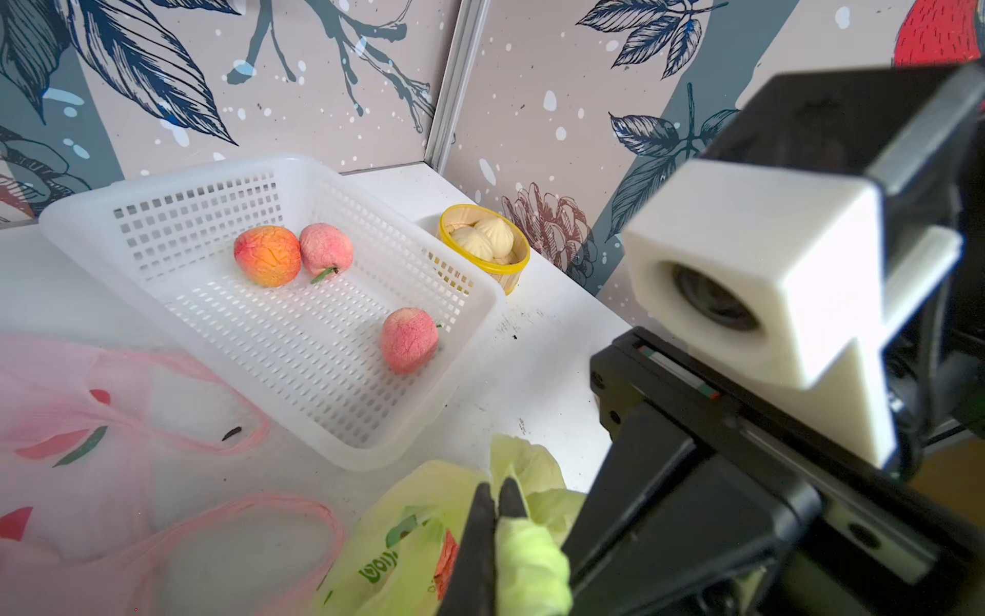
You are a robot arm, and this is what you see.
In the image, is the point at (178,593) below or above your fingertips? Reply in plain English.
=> In the image, the point at (178,593) is below the fingertips.
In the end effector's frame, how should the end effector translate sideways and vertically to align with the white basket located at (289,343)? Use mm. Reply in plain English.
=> Aligning the claw with the white basket located at (289,343) in the gripper's own frame takes 223 mm left and 125 mm down.
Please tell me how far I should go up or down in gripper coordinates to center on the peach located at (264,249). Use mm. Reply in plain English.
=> The gripper's vertical error to the peach located at (264,249), expressed in its own frame, is 38 mm down.
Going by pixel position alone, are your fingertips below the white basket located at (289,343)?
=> Yes.
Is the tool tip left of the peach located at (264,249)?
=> no
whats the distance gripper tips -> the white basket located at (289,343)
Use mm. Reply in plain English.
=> The straight-line distance between the gripper tips and the white basket is 366 mm.
